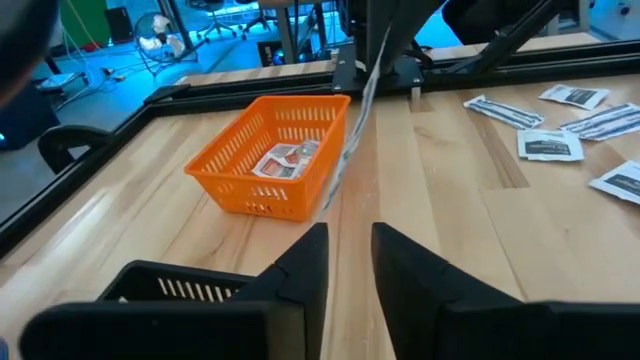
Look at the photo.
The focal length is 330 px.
### How far does the TCP still need to travel forward to reach the level of the small white packet at <583, 98>, in millimetres? Roughly is fine. Format: JSON
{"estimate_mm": 306}

### How far does the TCP still need to travel forward to reach the level of the orange basket at <283, 119>, in millimetres? Roughly is fine. Format: JSON
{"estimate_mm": 301}

### How far does the TCP still need to travel forward to reach the level of the thin white packet at <523, 119>, in millimetres? Roughly is fine. Format: JSON
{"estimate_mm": 282}

### is the thin white packet at <523, 119> left of the jaws
Format: JSON
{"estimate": false}

### How much do I need to move up or down, in my own frame, to center the gripper on the small white packet at <583, 98>, in millimetres? Roughly is fine. Format: JSON Use signs: + is up.
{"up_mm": 19}

### Before grasping the small white packet at <583, 98>, does the gripper need to go left? Format: JSON
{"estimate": false}

